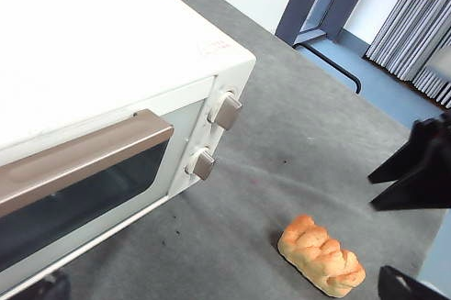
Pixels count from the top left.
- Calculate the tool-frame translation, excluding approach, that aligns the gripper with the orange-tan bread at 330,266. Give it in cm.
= right: 11.9, down: 19.1
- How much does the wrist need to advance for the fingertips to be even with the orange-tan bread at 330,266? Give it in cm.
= 31.1
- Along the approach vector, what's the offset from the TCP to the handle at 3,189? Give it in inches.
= 3.7
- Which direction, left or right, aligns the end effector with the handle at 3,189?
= left
